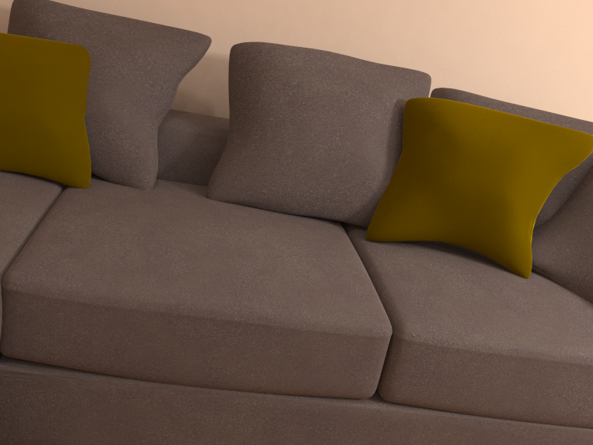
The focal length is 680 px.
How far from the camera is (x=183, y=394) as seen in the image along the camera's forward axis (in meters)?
1.79

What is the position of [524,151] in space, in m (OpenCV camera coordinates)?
(0.74, -0.23, 2.23)

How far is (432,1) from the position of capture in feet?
9.56

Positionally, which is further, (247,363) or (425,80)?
(425,80)

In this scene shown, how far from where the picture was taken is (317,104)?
236 cm

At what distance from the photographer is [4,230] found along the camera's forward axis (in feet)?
6.01

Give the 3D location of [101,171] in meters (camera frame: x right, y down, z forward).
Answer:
(-0.68, -0.18, 2.38)

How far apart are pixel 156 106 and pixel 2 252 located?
0.89 m

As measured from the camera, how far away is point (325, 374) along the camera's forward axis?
70.9 inches

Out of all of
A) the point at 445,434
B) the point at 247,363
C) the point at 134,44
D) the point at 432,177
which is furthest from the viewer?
the point at 134,44

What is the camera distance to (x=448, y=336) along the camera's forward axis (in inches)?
71.5

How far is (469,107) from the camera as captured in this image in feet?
7.80

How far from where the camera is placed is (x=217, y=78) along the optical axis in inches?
115

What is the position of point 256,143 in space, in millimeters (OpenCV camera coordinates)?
(-139, -277, 2380)

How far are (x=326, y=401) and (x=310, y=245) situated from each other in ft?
1.67

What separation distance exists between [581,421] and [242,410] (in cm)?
96

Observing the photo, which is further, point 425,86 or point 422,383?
point 425,86

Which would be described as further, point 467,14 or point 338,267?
point 467,14

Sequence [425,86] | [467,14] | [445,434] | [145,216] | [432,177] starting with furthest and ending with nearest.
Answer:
[467,14] > [425,86] > [432,177] > [145,216] > [445,434]

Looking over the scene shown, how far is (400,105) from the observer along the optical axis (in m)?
2.48

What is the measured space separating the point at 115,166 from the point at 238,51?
61 centimetres

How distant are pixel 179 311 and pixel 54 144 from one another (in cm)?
87

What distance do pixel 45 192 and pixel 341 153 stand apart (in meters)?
0.99
